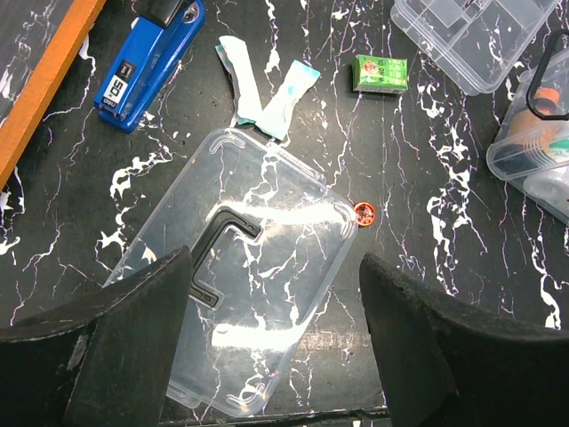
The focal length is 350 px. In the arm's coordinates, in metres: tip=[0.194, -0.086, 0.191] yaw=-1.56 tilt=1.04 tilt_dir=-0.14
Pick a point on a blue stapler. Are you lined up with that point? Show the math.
Blue stapler: pixel (164, 30)
Going straight down, the gripper lands at: (228, 264)
Error right in the picture ≈ -0.064 m
Error up in the picture ≈ 0.193 m
Picture right, in the arm's axes = (cos(yaw), sin(yaw)) = (cos(-1.56), sin(-1.56)) = (0.011, -1.000)
Picture up, in the arm's axes = (-sin(yaw), cos(yaw)) = (1.000, 0.011)
Move = error right · picture right + error up · picture up = -0.064 · (0.011, -1.000) + 0.193 · (1.000, 0.011) = (0.192, 0.066) m
New position = tip + move = (0.194, -0.086) + (0.192, 0.066) = (0.386, -0.020) m
Length of the move = √(0.192² + 0.066²) = 0.203 m
Lined up (within 0.02 m)? 0.203 ≥ 0.02, so no
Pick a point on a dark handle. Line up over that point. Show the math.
Dark handle: pixel (540, 71)
Going straight down, the gripper lands at: (228, 264)
Error right in the picture ≈ 0.289 m
Error up in the picture ≈ 0.189 m
Picture right, in the arm's axes = (cos(yaw), sin(yaw)) = (cos(-1.56), sin(-1.56)) = (0.011, -1.000)
Picture up, in the arm's axes = (-sin(yaw), cos(yaw)) = (1.000, 0.011)
Move = error right · picture right + error up · picture up = 0.289 · (0.011, -1.000) + 0.189 · (1.000, 0.011) = (0.192, -0.287) m
New position = tip + move = (0.194, -0.086) + (0.192, -0.287) = (0.386, -0.373) m
Length of the move = √(0.192² + (-0.287)²) = 0.345 m
Already lined up (within 0.02 m)? 0.345 ≥ 0.02, so no
